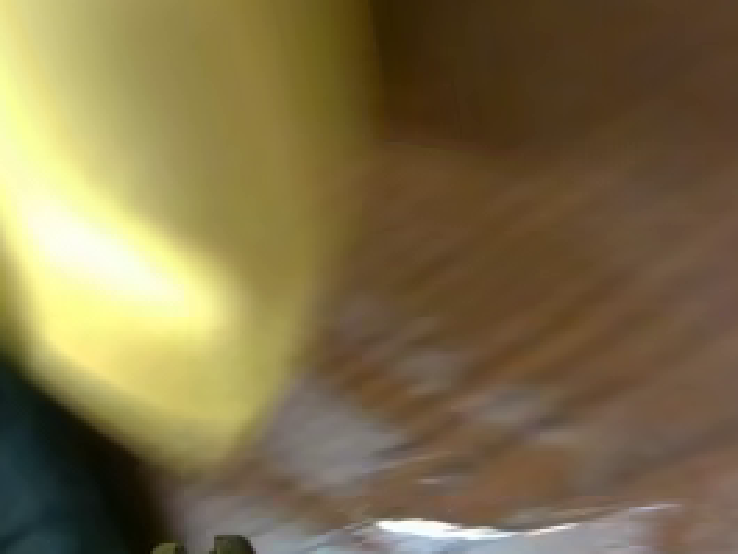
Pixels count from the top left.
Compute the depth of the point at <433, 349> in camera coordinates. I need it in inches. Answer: 7.4 inches
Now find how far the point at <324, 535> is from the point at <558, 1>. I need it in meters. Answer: 0.116 meters
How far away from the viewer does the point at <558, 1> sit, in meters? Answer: 0.176 meters
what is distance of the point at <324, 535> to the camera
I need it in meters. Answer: 0.195 meters
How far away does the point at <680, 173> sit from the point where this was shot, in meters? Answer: 0.178 meters
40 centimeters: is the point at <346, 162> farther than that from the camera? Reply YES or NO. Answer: NO
